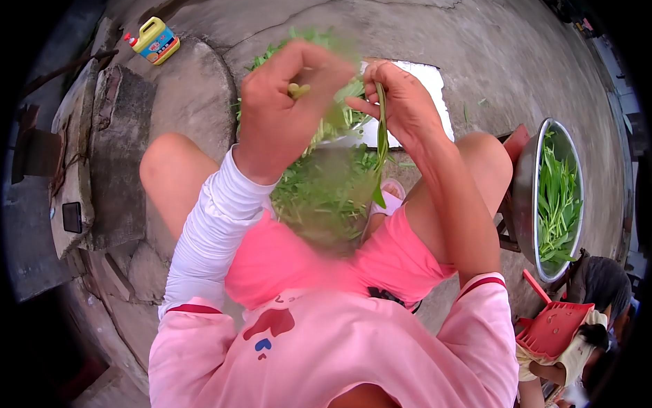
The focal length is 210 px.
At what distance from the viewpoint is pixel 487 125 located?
614 millimetres

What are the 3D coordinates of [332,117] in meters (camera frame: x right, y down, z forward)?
(0.015, -0.208, 0.482)

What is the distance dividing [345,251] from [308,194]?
20.8 centimetres

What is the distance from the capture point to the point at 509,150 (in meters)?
0.352

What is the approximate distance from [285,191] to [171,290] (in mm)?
443

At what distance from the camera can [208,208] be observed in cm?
18.0

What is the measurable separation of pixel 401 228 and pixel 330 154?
0.345 m

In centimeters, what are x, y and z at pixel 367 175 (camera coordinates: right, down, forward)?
(12.3, -8.6, 62.5)

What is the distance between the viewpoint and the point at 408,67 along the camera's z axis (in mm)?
575

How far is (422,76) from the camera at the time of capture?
0.576 meters

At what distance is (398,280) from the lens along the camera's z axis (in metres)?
0.359

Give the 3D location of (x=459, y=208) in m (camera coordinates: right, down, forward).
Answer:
(0.155, 0.005, 0.211)

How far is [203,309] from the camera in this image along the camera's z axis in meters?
0.182

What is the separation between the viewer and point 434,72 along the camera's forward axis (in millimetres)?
575

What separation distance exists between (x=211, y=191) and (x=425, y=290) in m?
0.394

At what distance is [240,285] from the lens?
336mm
